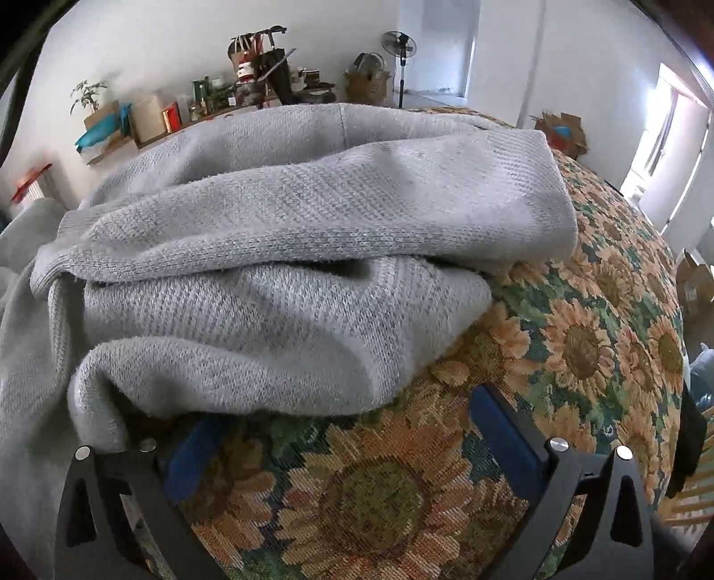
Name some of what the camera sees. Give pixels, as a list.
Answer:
- grey knit sweater (290, 232)
- sunflower-patterned cloth (580, 312)
- cluttered wooden shelf (147, 134)
- potted plant (87, 96)
- pedestal fan (400, 49)

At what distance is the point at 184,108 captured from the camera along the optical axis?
1.28 metres
